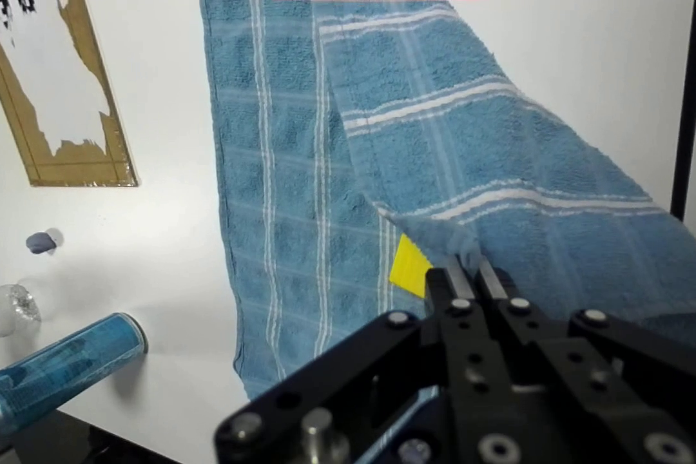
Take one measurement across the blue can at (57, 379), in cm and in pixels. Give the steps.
Actual span: about 6.5 cm
Edges: (39, 350), (70, 400)
Span in the image = sqrt((70 - 39)^2 + (400 - 350)^2) = 59 px
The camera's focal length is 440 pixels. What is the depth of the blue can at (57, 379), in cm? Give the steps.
Distance = focal length * actual span / span in the image = 440 * 6.5 / 59 = 48.5 cm
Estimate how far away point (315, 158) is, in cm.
34.8
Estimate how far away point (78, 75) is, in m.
0.45
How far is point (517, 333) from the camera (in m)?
0.11
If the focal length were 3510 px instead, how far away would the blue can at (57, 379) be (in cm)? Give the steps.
Distance = focal length * actual span / span in the image = 3510 * 6.5 / 59 = 386.7 cm
